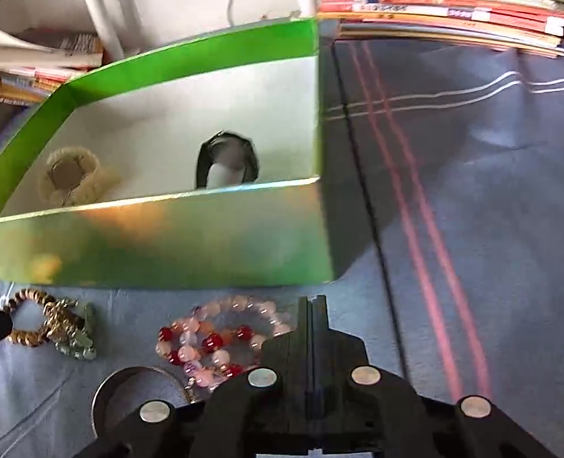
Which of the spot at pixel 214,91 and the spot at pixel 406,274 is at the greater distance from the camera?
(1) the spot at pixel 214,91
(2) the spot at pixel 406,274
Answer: (1)
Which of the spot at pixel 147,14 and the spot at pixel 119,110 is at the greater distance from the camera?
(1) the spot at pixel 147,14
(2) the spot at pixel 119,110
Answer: (1)
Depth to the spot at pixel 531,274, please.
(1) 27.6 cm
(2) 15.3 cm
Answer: (2)
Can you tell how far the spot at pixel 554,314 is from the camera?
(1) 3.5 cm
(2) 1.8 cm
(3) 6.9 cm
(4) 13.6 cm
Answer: (4)
